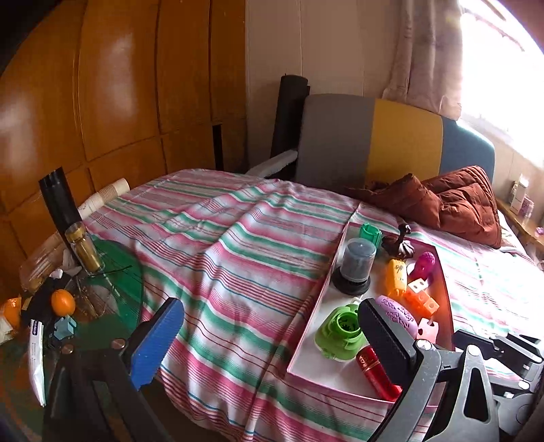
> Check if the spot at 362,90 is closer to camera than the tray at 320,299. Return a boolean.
false
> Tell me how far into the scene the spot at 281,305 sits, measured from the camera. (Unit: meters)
0.265
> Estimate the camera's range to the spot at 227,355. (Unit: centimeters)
20.0
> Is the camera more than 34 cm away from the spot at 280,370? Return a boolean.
false
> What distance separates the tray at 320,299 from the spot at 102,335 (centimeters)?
30.9
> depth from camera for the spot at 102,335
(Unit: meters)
0.201
